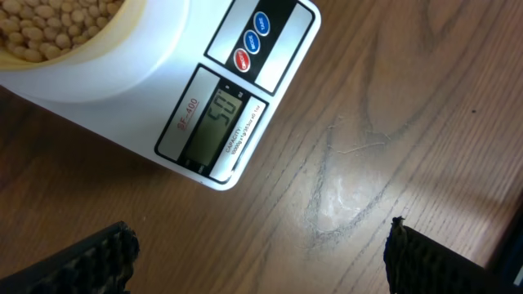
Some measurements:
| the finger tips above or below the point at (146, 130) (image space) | below |
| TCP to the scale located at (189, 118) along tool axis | 9.9 centimeters |
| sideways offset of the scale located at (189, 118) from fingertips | 4.9 centimeters to the left |
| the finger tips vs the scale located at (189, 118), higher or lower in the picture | lower |
